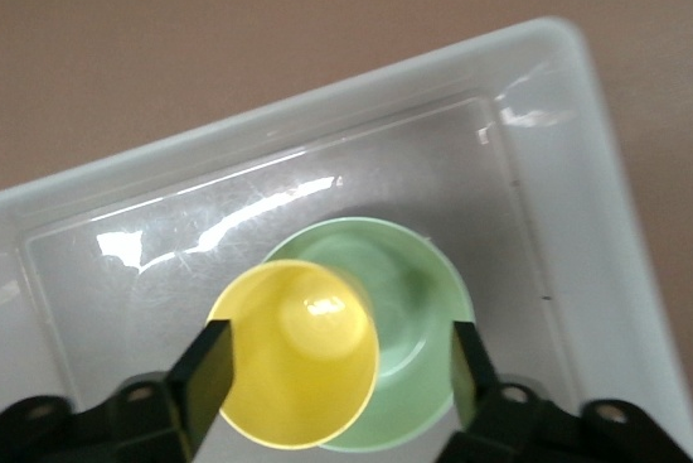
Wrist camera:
The side-to-side move that centers the gripper on the yellow cup at pixel (295, 352) is 34 millimeters to the left.
In the gripper's forward direction, the gap from the tips to the yellow cup at pixel (295, 352) measures 114 millimeters.
